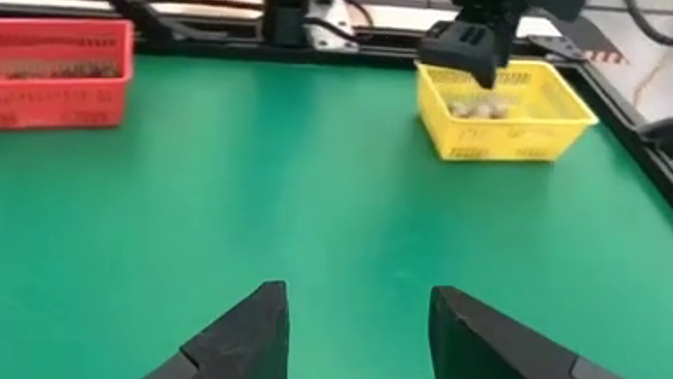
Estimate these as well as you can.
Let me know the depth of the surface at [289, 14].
24.9 inches.

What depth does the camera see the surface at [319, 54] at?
26.0 inches.

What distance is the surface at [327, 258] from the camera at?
17.3 inches.

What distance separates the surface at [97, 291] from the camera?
15.0 inches.

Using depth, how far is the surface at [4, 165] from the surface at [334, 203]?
11.2 inches.

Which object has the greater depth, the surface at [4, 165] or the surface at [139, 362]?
The surface at [4, 165].

